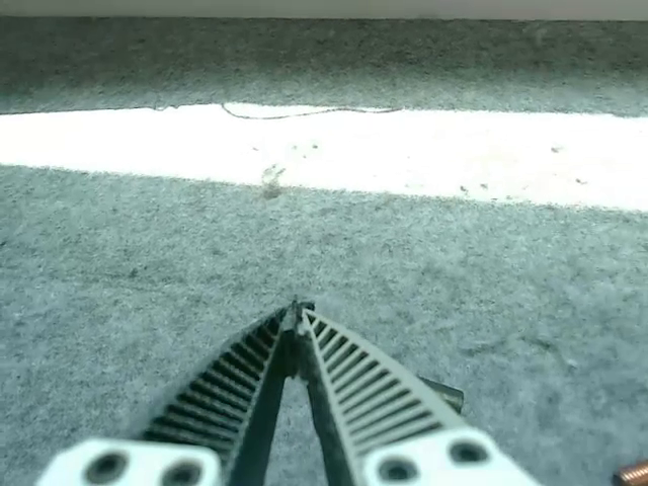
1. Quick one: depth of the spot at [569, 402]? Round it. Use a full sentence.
In this image, the depth of the spot at [569, 402] is roughly 20 centimeters.
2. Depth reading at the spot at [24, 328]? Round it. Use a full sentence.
The spot at [24, 328] sits 24 centimeters from the camera.
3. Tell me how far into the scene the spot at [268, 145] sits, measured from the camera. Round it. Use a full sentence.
The camera is separated from the spot at [268, 145] by 32 centimeters.
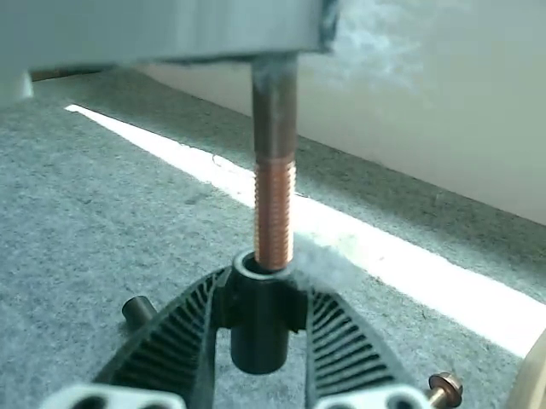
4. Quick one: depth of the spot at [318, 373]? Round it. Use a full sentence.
In this image, the depth of the spot at [318, 373] is roughly 8 centimeters.
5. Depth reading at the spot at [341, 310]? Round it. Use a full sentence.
The spot at [341, 310] sits 10 centimeters from the camera.
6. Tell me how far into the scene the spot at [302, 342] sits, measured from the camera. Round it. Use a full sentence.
The camera is separated from the spot at [302, 342] by 25 centimeters.
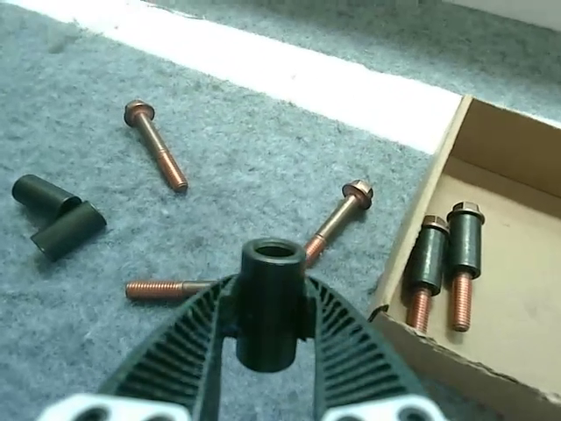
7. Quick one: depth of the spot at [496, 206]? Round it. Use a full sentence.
In this image, the depth of the spot at [496, 206] is roughly 25 centimeters.
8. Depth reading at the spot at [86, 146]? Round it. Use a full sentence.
The spot at [86, 146] sits 26 centimeters from the camera.
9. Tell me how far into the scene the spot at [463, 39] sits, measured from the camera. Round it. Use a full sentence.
The camera is separated from the spot at [463, 39] by 36 centimeters.
